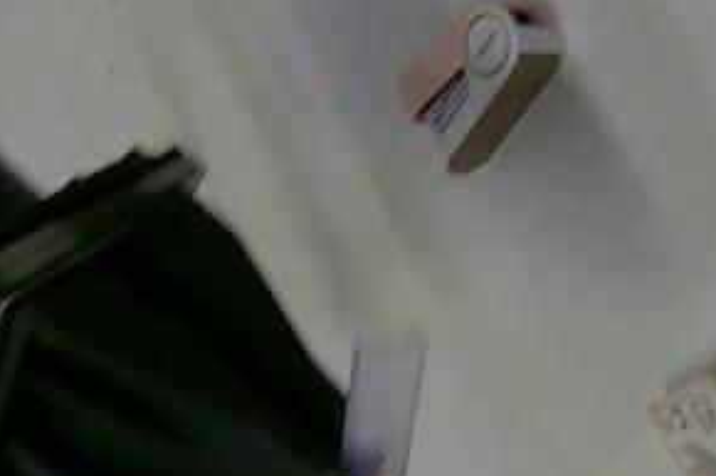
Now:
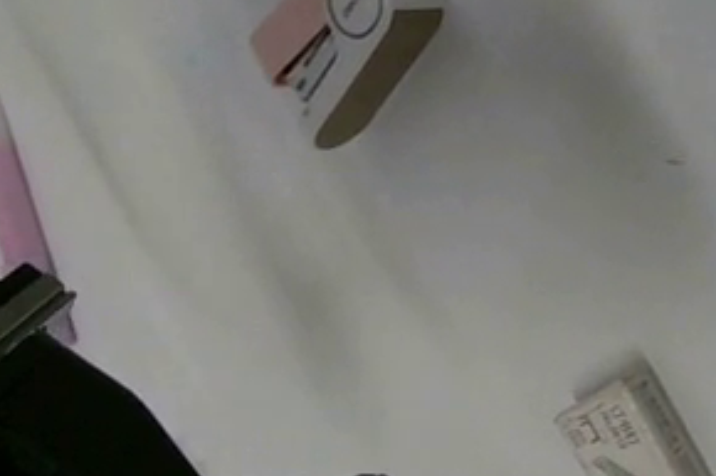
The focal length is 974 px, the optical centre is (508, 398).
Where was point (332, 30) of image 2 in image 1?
[465, 72]
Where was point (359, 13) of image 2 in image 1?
[489, 56]
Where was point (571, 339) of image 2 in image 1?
[665, 339]
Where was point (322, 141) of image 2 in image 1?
[452, 168]
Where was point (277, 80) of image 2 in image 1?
[418, 117]
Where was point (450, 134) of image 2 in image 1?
[564, 160]
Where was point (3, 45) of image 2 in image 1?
[184, 99]
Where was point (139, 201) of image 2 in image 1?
[290, 229]
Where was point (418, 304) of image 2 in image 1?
[530, 312]
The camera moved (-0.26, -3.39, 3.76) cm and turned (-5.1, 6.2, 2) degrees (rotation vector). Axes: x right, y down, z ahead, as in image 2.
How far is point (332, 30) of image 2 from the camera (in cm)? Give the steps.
In image 1: (465, 72)
Lens distortion: small
With the camera's turn undone = (465, 72) rotated by (5.1, -6.2, -2) degrees = (342, -28)
Parallax in y = -28 − 30 = -58 px
Pixels from centre = -28 − 398 = -426 px
Depth = (focal length × move down − pixels from centre × move ahead) ÷ parallax = (974 × (-3.39) − (-426) × 3.76) ÷ (-58) = (-3301.86 − (-1601.76)) ÷ (-58) = -1700.1 ÷ (-58) = 29.3 cm
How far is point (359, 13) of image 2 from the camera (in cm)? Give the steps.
In image 1: (489, 56)
Lens distortion: small
With the camera's turn undone = (489, 56) rotated by (5.1, -6.2, -2) degrees = (366, -46)
Parallax in y = -46 − 13 = -59 px
Pixels from centre = -46 − 398 = -444 px
Depth = (focal length × move down − pixels from centre × move ahead) ÷ parallax = (974 × (-3.39) − (-444) × 3.76) ÷ (-59) = (-3301.86 − (-1669.44)) ÷ (-59) = -1632.42 ÷ (-59) = 27.7 cm
